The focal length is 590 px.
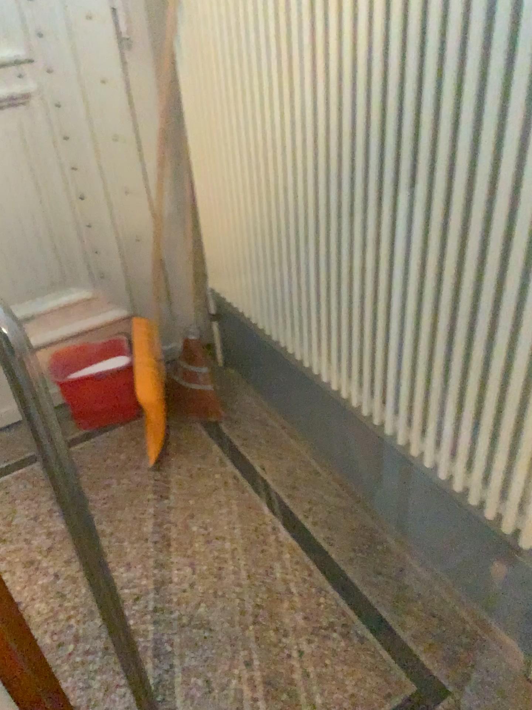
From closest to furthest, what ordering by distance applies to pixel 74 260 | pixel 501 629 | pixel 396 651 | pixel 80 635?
pixel 501 629, pixel 396 651, pixel 80 635, pixel 74 260

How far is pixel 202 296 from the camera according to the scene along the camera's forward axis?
248 cm

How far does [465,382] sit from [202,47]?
1.33m

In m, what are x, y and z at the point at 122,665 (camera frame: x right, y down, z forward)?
(-0.20, 0.44, 0.82)

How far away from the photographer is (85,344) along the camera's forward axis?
2207 millimetres

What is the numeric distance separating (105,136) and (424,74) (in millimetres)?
1393

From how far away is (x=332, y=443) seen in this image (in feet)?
6.42

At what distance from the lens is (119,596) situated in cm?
168

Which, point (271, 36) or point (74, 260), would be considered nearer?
point (271, 36)

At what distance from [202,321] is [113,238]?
499 mm

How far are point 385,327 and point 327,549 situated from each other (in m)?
0.78

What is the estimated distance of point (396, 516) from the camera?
1.27 meters

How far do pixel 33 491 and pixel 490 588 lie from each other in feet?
5.19

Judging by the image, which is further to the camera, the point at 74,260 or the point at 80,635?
the point at 74,260

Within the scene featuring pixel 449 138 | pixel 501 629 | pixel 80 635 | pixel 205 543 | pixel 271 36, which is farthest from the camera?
pixel 205 543

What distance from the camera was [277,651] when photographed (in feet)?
4.93

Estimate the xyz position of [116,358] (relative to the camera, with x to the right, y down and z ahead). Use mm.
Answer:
(-576, 41, 2297)

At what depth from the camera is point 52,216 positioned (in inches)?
83.3

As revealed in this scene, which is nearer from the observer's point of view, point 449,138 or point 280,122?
point 449,138

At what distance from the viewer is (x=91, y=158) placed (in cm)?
208

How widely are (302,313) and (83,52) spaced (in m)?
1.14

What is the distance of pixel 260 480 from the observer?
202cm

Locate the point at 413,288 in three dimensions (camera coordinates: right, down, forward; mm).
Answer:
(242, -96, 967)
